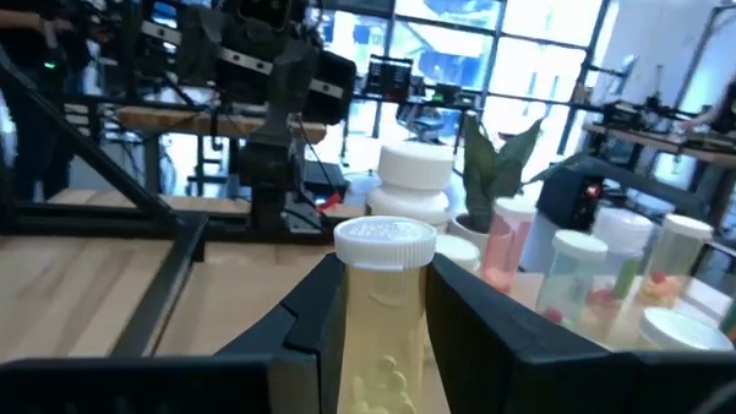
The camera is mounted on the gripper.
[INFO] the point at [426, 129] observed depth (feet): 14.3
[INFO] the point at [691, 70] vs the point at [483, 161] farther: point at [691, 70]
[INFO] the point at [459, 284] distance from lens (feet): 0.3
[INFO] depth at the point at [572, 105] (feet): 13.5
